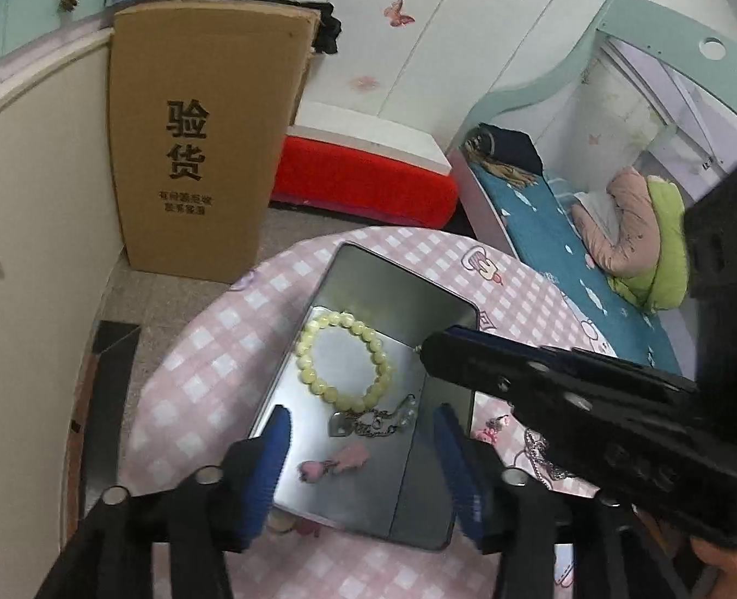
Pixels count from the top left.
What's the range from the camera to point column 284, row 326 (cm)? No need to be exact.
22 cm.

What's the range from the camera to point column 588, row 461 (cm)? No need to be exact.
6 cm.

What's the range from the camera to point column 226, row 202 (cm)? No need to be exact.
81 cm.

